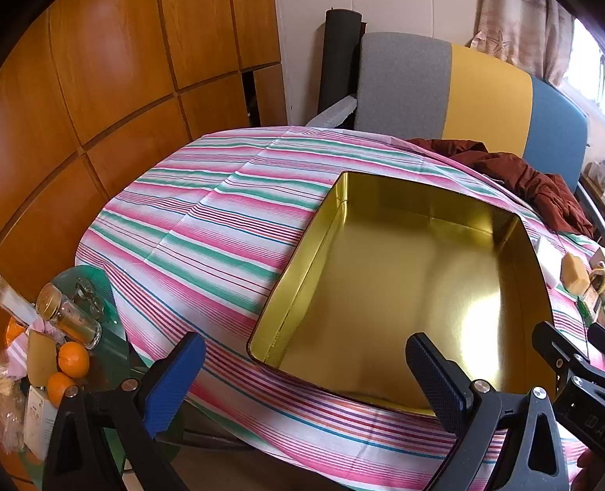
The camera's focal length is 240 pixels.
Let me know how far beyond the surface at (x=168, y=388) the surface at (x=423, y=310) sits along the viewing direction.
153mm more distance.

Taking the surface at (x=286, y=453) as the reference, how far behind it is the surface at (x=245, y=249) in depth?
Roughly 160mm.

Of the surface at (x=317, y=137) and the surface at (x=461, y=321), which one is farther from the camera?
My answer is the surface at (x=317, y=137).

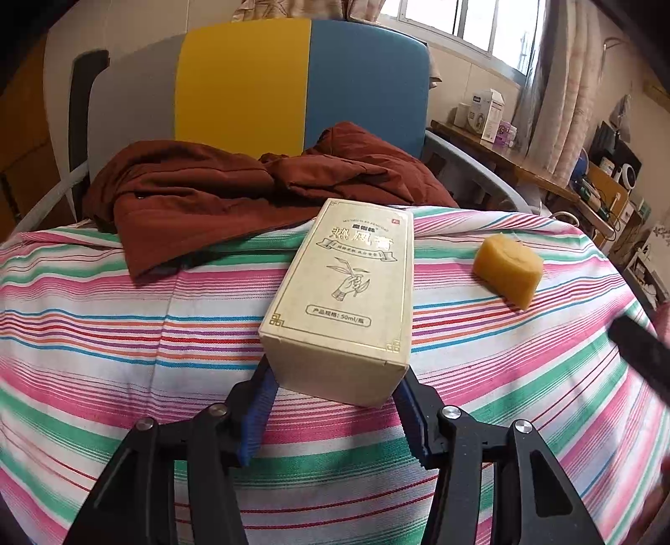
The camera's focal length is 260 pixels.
Let me know how far beyond the surface at (x=463, y=431) the surface at (x=465, y=370) sits along the viewing direction.
69mm more distance.

Taking the surface at (x=463, y=340) as the reference, how far behind it is the surface at (x=305, y=208) in depth?
Roughly 41mm.

Of the surface at (x=287, y=346) and the surface at (x=390, y=196), which one is farther from the camera?
My answer is the surface at (x=390, y=196).

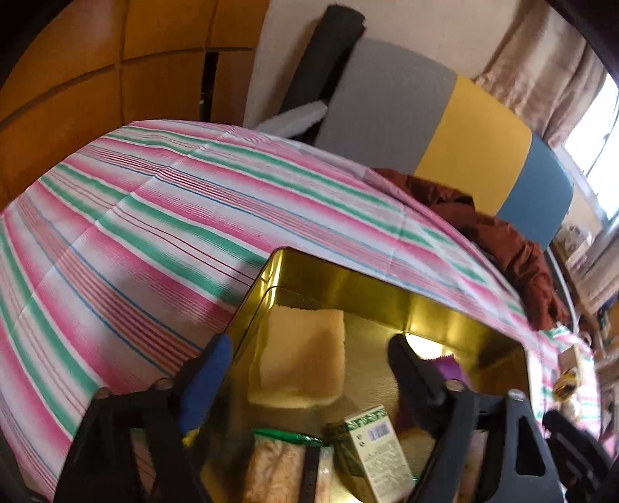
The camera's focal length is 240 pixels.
Let me know how far beyond the surface at (x=313, y=307) the surface at (x=387, y=250) sits along the viewing direction.
70mm more distance.

Taking the surface at (x=225, y=456) as the reference, how far behind it is the surface at (x=274, y=170) in depth?
Roughly 203mm.

Of the surface at (x=178, y=339) and the surface at (x=233, y=202), which one is farther from the camera?
My answer is the surface at (x=233, y=202).

